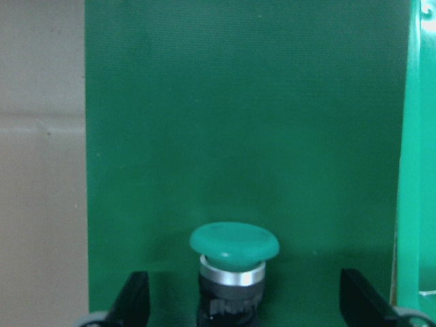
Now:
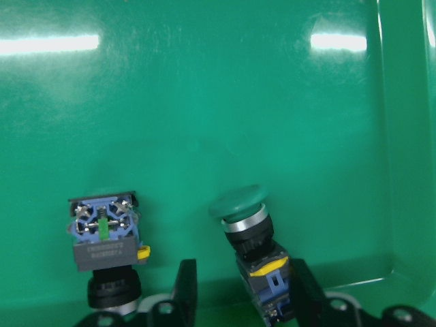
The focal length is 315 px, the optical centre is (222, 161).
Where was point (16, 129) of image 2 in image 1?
out of view
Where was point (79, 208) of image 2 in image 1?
out of view
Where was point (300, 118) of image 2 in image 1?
out of view
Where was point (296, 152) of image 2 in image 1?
out of view
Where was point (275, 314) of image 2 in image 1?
out of view
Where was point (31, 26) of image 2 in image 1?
out of view
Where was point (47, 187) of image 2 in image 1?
out of view
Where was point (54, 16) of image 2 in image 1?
out of view
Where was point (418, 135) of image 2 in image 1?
out of view
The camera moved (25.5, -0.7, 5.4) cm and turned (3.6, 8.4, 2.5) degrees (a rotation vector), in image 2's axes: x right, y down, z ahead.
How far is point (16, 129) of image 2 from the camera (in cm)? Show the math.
Same point in image 1: out of view, so can't triangulate
Depth ≈ 18.6 cm
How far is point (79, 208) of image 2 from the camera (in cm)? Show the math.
Same point in image 1: out of view, so can't triangulate
Depth ≈ 16.9 cm
